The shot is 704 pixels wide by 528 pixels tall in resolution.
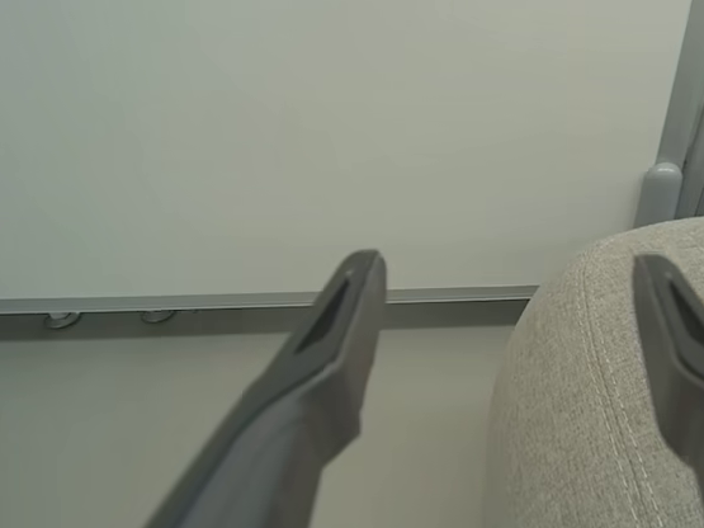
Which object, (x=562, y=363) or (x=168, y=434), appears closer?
(x=562, y=363)

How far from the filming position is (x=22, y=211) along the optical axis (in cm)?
66.2

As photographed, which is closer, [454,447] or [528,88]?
[528,88]

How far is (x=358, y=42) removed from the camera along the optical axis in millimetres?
524

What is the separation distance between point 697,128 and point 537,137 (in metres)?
0.158

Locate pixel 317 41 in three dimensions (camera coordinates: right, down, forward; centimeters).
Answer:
(-2.8, -18.7, 52.6)

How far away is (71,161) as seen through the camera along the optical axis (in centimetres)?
62.2

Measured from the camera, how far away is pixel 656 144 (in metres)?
0.549

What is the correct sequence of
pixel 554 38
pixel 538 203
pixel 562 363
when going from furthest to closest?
pixel 538 203 → pixel 554 38 → pixel 562 363

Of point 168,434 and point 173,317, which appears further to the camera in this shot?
point 173,317

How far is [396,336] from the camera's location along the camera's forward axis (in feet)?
2.452

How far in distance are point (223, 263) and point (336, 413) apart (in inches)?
24.05

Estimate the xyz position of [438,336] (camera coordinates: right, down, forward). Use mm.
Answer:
(102, 87, 734)

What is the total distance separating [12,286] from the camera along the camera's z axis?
72.4cm

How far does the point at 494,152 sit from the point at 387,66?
0.129 metres

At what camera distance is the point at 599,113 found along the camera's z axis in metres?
0.538

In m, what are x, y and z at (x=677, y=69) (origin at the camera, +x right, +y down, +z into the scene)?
(0.291, -0.175, 0.504)

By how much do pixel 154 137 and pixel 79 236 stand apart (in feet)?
0.480

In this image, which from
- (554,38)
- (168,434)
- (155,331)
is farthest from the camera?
(155,331)

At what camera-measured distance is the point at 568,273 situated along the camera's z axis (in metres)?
0.334

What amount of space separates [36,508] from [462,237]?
459 mm

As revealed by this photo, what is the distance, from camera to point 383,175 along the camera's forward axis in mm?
600

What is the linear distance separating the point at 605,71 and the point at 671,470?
15.88 inches
